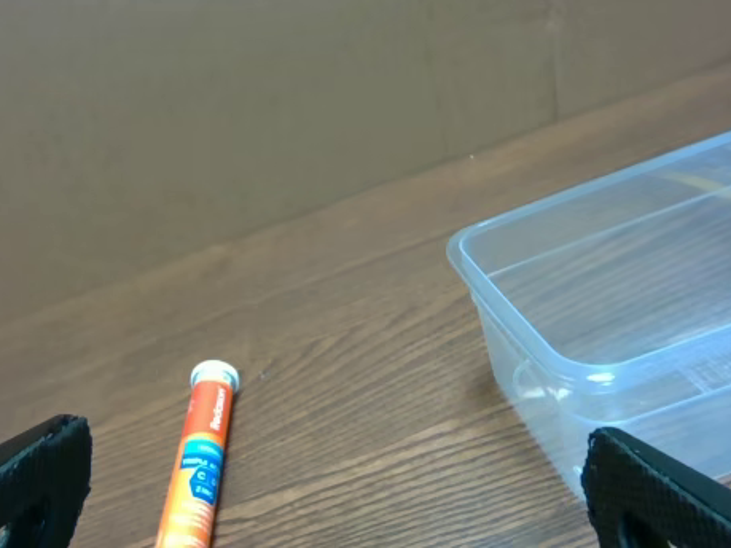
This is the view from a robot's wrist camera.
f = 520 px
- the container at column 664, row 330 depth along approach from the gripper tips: 19.3 cm
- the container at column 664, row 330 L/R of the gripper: right
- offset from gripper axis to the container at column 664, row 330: right 20.0 cm / down 10.2 cm
